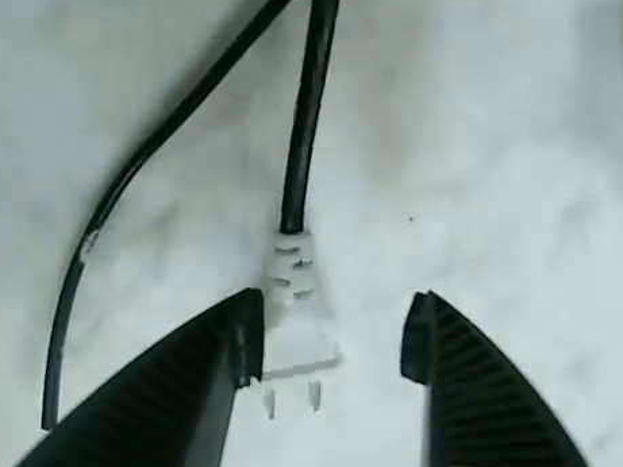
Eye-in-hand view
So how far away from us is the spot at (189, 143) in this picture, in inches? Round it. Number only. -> 5
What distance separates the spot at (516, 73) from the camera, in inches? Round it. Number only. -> 6
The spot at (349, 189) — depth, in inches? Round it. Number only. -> 6
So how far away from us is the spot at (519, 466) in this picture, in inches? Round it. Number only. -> 3
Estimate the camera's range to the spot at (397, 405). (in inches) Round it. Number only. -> 7
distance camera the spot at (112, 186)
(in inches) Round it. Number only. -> 5
